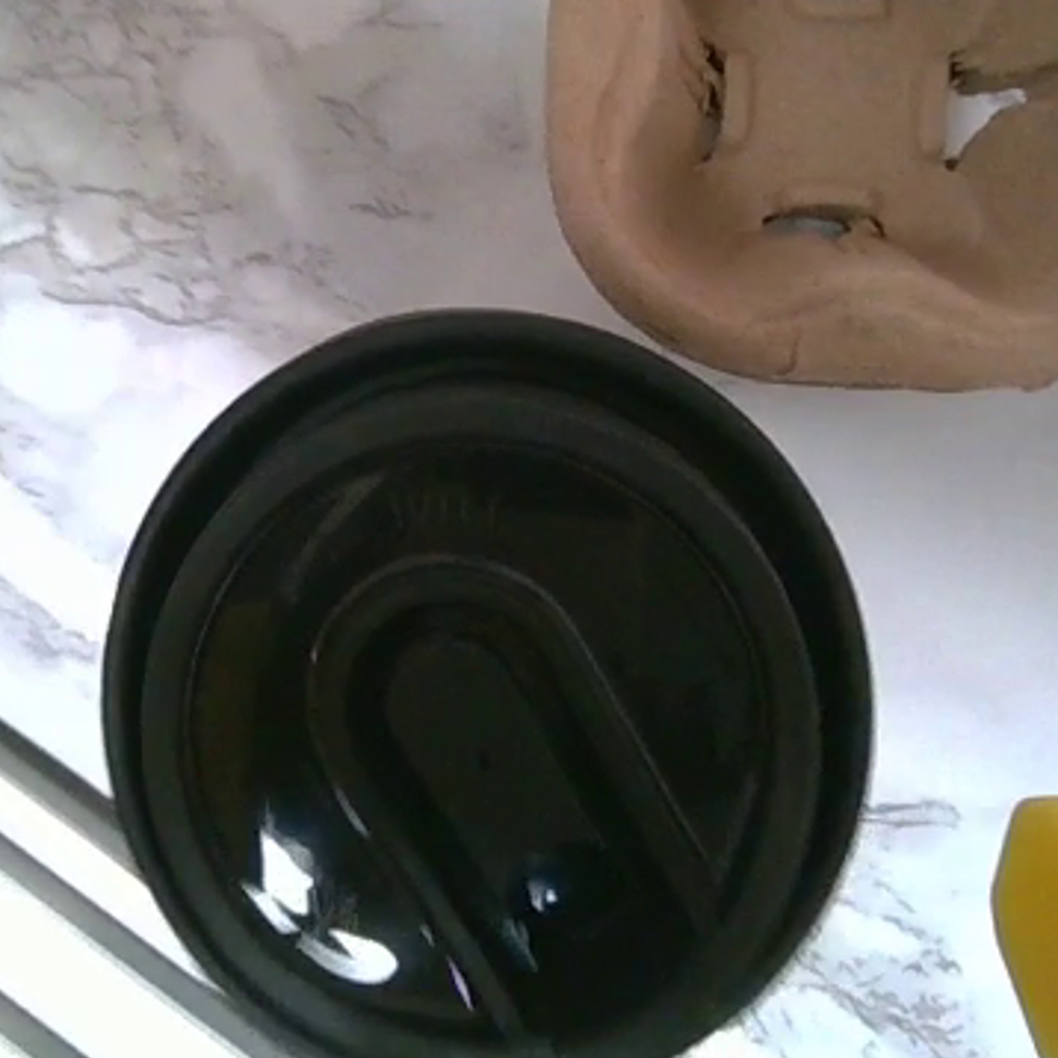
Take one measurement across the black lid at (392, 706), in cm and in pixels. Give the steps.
Real span ≈ 8.2 cm
Endpoints: (107, 706), (870, 706)
Span in pixels = 870 - 107 = 763 px
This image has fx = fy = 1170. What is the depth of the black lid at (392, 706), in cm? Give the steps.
Distance = focal length * real span / span in pixels = 1170 * 8.2 / 763 = 12.6 cm
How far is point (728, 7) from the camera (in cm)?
22.0
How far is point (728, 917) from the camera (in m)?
0.120
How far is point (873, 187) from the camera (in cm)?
21.8
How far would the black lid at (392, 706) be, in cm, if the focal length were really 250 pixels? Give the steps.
Distance = focal length * real span / span in pixels = 250 * 8.2 / 763 = 2.7 cm
